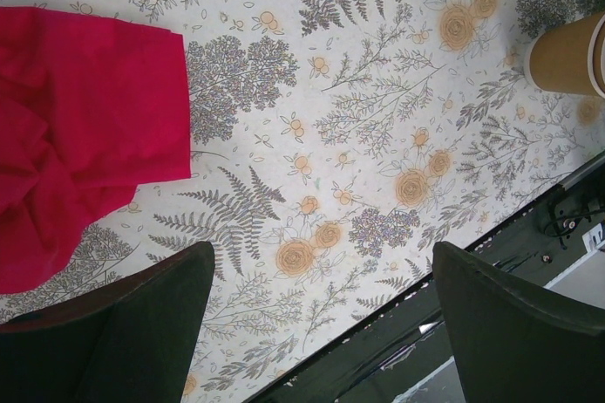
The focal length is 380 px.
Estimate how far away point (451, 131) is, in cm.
41.2
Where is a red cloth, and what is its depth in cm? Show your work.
Position in the image: (75, 104)
Opposite edges: (74, 14), (74, 248)
Size in the image = 248 - 14 = 234 px
Actual size ≈ 18.0 cm
Depth = focal length · actual size / size in the image = 380 · 18.0 / 234 = 29.2 cm
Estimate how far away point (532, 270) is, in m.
0.495
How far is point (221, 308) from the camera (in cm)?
37.7
